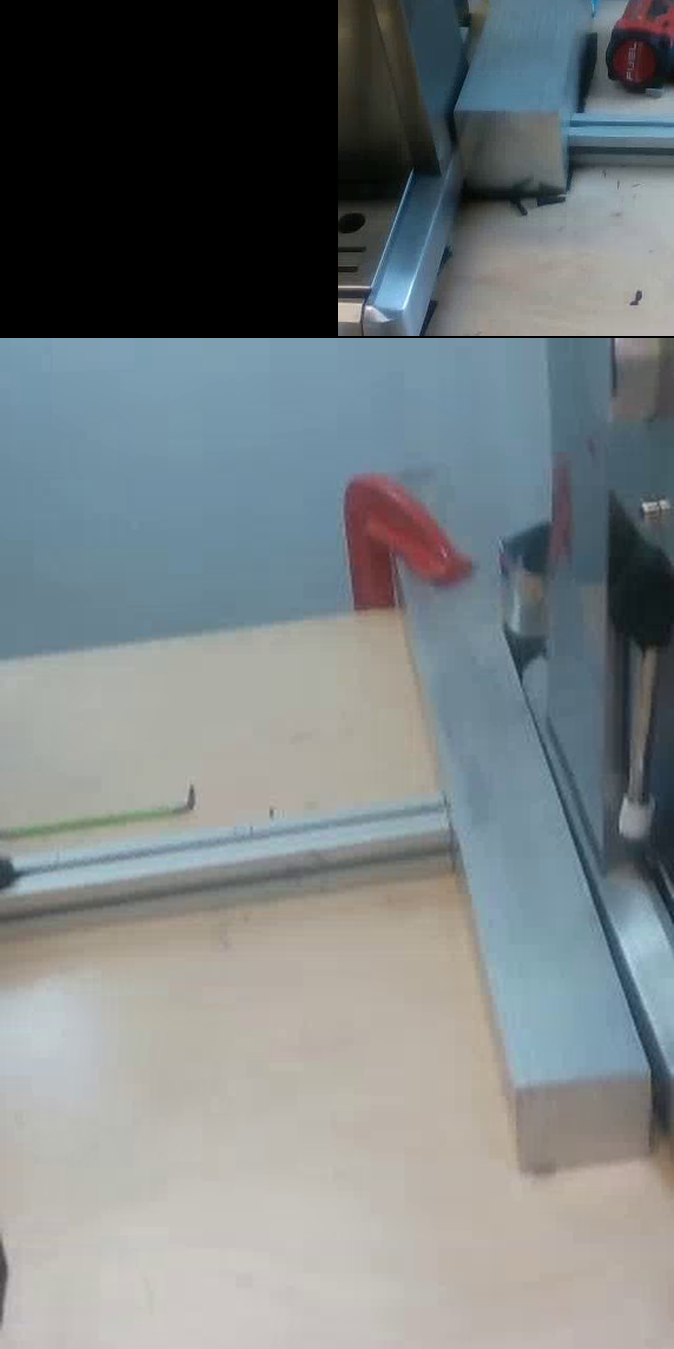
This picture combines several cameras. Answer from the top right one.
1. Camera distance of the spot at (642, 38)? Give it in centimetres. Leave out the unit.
63.9
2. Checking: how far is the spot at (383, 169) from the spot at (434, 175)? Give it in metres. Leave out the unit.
0.035
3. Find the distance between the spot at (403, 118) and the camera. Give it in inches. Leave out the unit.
19.1
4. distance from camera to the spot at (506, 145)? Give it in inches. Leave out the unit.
21.3
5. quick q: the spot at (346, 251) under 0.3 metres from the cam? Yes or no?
No
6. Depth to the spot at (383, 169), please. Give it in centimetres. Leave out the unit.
50.5
